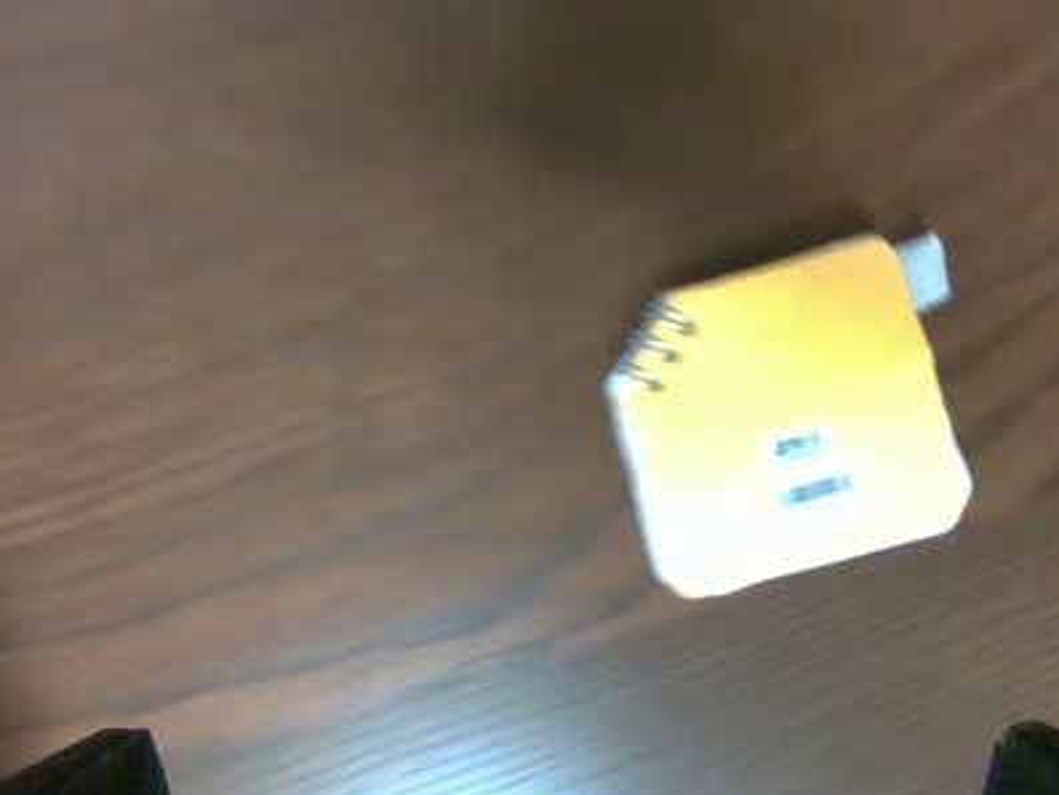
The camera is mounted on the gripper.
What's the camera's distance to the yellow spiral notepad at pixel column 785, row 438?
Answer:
22.5 centimetres.
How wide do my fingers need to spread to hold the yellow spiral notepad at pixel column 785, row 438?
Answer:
8.3 centimetres.
